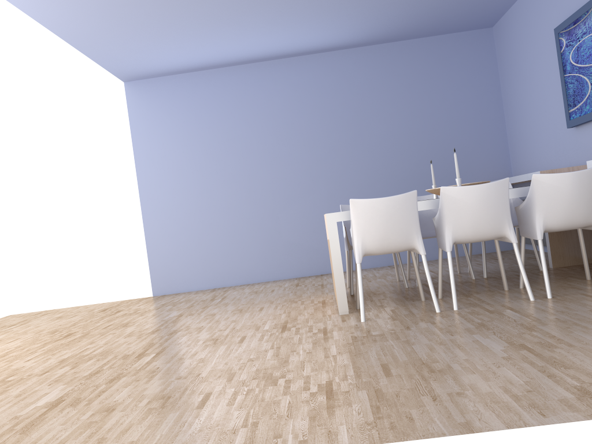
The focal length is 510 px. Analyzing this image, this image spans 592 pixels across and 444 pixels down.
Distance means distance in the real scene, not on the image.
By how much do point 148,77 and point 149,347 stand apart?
4.02 m

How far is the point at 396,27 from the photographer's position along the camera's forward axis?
5.75m

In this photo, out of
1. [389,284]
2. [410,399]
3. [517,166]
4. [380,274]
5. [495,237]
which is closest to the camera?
[410,399]

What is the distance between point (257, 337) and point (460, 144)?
13.4 feet

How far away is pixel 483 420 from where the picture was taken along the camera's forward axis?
1606 mm

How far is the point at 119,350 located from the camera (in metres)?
3.42

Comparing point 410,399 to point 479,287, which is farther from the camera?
point 479,287

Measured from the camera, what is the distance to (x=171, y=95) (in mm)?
6370

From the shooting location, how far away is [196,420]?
194 centimetres

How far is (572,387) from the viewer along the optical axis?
5.81 feet

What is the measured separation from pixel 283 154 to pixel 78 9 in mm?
2784

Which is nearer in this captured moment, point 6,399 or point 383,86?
point 6,399

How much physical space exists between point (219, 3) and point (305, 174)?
236 centimetres

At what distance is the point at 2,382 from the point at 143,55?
12.4 feet

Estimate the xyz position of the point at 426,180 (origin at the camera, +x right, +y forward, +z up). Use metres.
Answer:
(1.59, 6.24, 0.51)

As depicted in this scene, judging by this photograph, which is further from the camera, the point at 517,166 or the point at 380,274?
the point at 517,166

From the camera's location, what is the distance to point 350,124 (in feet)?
20.6

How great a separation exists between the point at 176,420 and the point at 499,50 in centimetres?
574

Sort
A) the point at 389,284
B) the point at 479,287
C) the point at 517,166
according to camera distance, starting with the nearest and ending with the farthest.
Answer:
the point at 479,287 → the point at 389,284 → the point at 517,166

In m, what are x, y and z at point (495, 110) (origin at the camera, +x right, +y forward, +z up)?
(2.42, 6.20, 1.35)

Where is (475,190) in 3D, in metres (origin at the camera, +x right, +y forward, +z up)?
(1.14, 3.25, 0.20)

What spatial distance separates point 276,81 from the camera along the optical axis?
631 centimetres

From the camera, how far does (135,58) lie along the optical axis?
18.4ft
